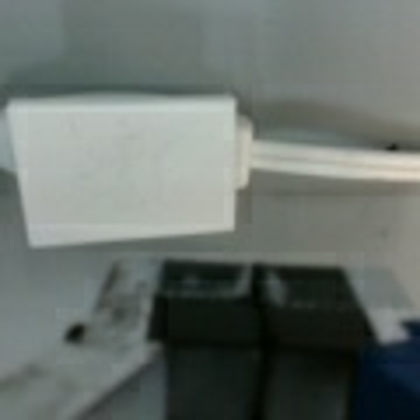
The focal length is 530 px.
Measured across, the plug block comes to 30 millimetres.
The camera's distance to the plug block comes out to 108 millimetres.
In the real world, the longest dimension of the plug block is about 49 millimetres.
